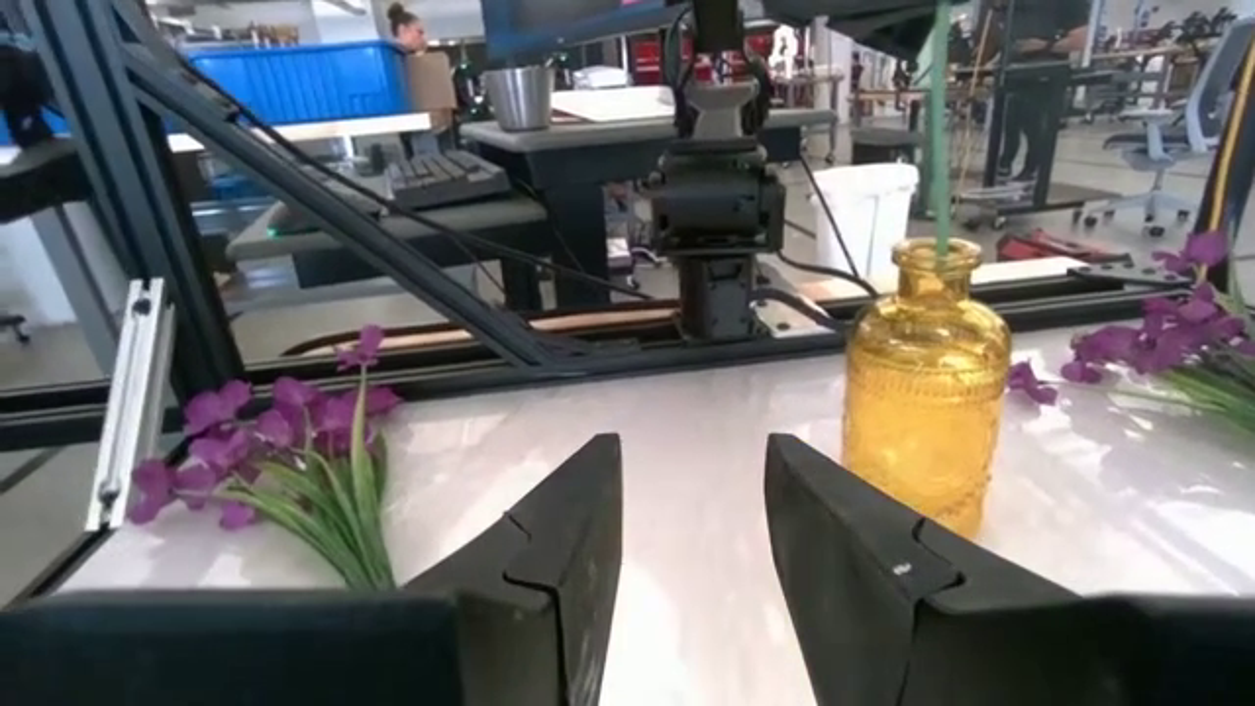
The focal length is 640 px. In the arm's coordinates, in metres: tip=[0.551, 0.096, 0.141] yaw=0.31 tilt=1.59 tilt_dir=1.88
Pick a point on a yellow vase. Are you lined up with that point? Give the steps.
Yellow vase: pixel (930, 344)
Spot straight below the gripper: below the image
Error right in the image ≈ 0.106 m
Error up in the image ≈ 0.147 m
Image right, in the arm's axes = (cos(yaw), sin(yaw)) = (cos(0.31), sin(0.31)) = (0.952, 0.305)
Image up, in the arm's axes = (-sin(yaw), cos(yaw)) = (-0.305, 0.952)
Move = error right × image right + error up × image up = 0.106 × (0.952, 0.305) + 0.147 × (-0.305, 0.952) = (0.056, 0.172) m
Goal = tip + move = (0.551, 0.096) + (0.056, 0.172) = (0.607, 0.268) m
Length of the move = √(0.056² + 0.172²) = 0.181 m
Lined up (within 0.02 m)? 0.181 ≥ 0.02, so no
